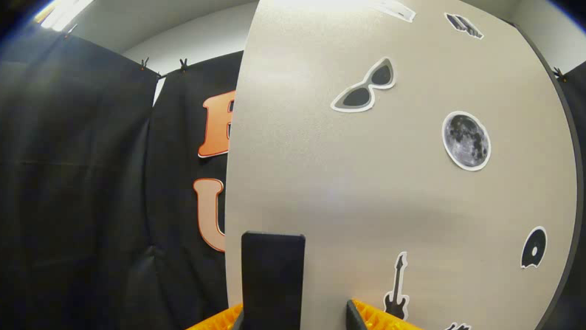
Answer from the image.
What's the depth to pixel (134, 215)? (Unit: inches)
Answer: 35.2 in.
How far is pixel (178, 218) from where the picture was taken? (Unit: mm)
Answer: 907 mm.
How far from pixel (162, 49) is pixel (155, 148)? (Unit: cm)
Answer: 89.4 cm.
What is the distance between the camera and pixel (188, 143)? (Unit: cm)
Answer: 97.8 cm.
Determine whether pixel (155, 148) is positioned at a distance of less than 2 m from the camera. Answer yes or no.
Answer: Yes.
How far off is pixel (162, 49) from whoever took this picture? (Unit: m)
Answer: 1.295 m.
